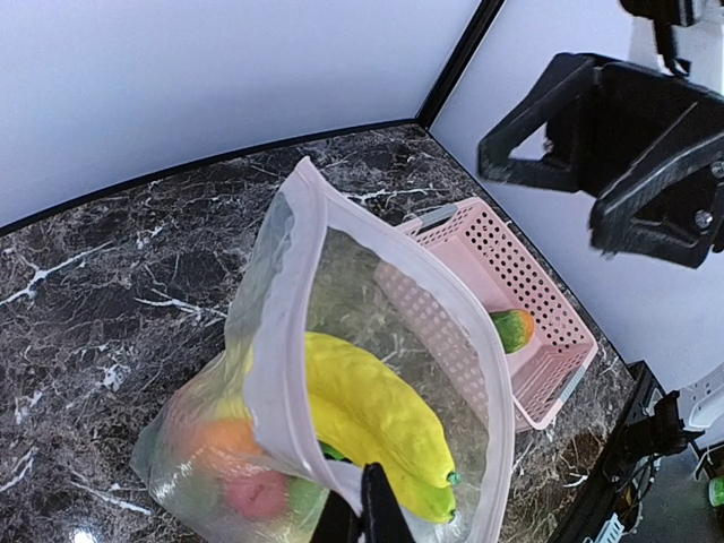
Q1. How far does the camera sit from point (532,390) in centimeters? Return JSON.
A1. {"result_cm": 46.7}

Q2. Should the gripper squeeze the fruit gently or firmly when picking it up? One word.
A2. Gently

Q3. Where along the depth axis is the yellow banana near (379,420), counting from the camera in centimeters? Return JSON.
A3. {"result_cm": 17.0}

Q4. Checking: how far is point (466,236) from my camera right now in centimeters? Return JSON.
A4. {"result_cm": 60.3}

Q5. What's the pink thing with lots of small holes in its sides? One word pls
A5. Basket

Q6. distance from camera to point (303,200) in centimeters? Return JSON.
A6. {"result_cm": 13.0}

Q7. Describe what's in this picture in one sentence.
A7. A clear plastic bag holding bananas and other fruit sits open on a dark marbled surface, with a pink perforated basket holding a green and orange fruit behind it and black gripper parts in view.

